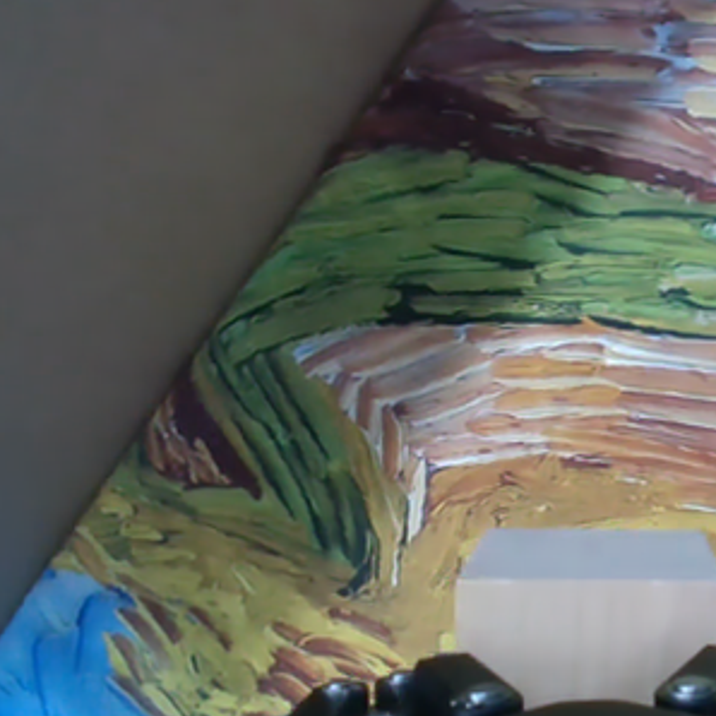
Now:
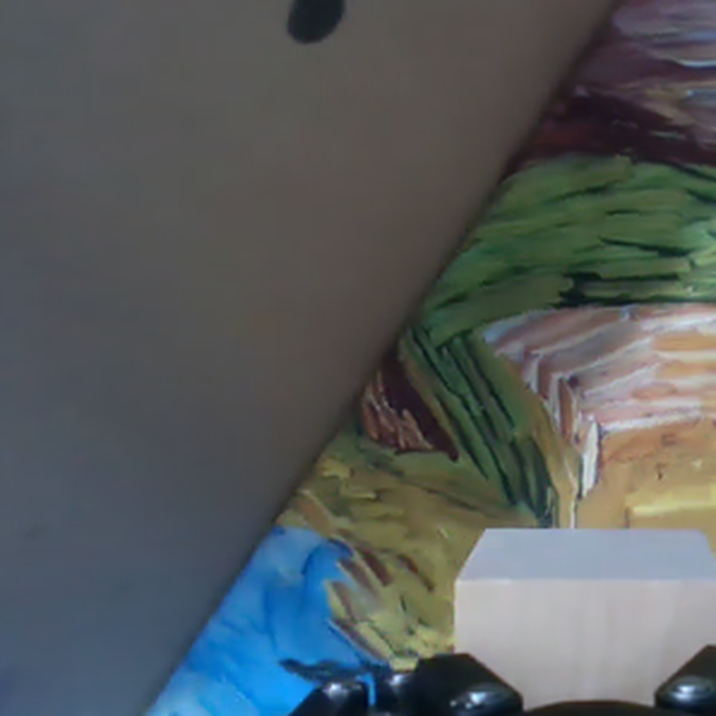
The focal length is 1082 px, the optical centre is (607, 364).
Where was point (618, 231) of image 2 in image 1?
[453, 238]
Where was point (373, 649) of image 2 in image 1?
[160, 714]
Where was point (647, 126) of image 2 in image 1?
[487, 117]
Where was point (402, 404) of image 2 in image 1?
[194, 432]
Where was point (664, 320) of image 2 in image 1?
[505, 342]
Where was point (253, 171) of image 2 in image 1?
out of view
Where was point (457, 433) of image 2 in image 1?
[260, 467]
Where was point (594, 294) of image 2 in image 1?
[425, 309]
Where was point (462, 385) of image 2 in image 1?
[268, 411]
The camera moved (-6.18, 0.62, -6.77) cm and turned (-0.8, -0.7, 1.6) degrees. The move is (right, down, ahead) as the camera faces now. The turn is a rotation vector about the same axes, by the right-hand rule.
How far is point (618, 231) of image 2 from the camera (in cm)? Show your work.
Same point in image 1: (453, 238)
Lens distortion: small
With the camera's turn undone = (453, 238) rotated by (0.8, 0.7, -1.6) degrees = (463, 227)
Parallax in x = 463 − 618 = -155 px
Pixels from centre = 463 − 607 = -144 px
Depth = (focal length × move right − pixels from centre × move ahead) / parallax = (1082 × (-6.18) − (-144) × (-6.77)) / (-155) = (-6686.76 − 974.88) / (-155) = -7661.64 / (-155) = 49.4 cm
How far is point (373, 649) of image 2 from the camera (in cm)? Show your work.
Same point in image 1: (160, 714)
Lens distortion: small
With the camera's turn undone = (160, 714) rotated by (0.8, 0.7, -1.6) degrees = (187, 708)
Parallax in x = 187 − 373 = -186 px
Pixels from centre = 187 − 607 = -420 px
Depth = (focal length × move right − pixels from centre × move ahead) / parallax = (1082 × (-6.18) − (-420) × (-6.77)) / (-186) = (-6686.76 − 2843.4) / (-186) = -9530.16 / (-186) = 51.2 cm
